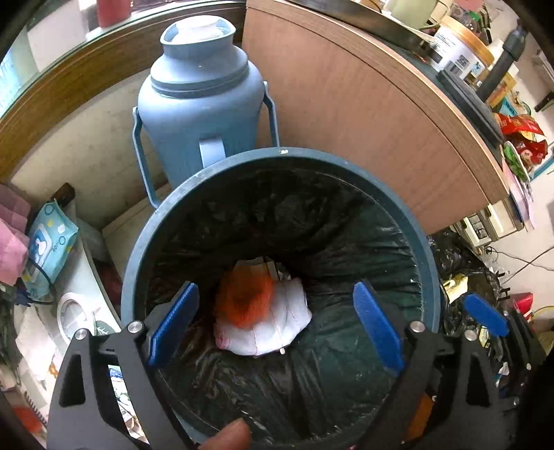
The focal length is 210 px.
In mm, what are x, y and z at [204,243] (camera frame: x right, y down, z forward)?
(-70, 18, 201)

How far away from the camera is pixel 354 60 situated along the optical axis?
0.16 m

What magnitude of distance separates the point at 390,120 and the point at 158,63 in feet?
0.79

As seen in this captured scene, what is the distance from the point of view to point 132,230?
413mm

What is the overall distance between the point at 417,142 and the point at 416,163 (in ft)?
0.07

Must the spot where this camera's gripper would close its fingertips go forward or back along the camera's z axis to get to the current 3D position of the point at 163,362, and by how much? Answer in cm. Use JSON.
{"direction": "back", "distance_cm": 6.7}

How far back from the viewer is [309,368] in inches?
9.44

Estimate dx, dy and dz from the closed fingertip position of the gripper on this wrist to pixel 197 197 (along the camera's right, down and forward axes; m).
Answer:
(-0.058, -0.056, 0.020)

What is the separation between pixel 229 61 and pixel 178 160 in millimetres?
119

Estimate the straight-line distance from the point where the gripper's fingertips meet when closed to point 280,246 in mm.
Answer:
208

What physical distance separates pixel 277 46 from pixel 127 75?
0.22 m

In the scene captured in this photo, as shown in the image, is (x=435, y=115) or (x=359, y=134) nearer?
(x=435, y=115)

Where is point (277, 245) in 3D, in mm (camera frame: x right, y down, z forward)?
(3, 31, 334)

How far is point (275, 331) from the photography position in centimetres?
30.8

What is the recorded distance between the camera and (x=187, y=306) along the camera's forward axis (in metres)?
0.10

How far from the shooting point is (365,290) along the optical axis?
98 millimetres

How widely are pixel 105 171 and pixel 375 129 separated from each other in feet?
1.54

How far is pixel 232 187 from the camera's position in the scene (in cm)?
17.2

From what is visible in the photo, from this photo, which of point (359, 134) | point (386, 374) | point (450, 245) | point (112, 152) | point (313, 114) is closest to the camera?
point (386, 374)

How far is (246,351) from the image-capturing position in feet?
0.90

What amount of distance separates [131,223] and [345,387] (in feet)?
1.68

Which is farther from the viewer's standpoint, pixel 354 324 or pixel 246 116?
pixel 354 324

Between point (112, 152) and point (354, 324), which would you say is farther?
point (112, 152)

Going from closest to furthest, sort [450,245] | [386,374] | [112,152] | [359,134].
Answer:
1. [386,374]
2. [359,134]
3. [112,152]
4. [450,245]

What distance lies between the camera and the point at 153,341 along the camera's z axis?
0.208 feet

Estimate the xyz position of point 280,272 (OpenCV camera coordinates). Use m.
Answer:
(0.009, 0.092, 0.411)

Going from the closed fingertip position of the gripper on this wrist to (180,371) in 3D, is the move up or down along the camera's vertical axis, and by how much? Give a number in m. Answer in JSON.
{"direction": "down", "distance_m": 0.088}
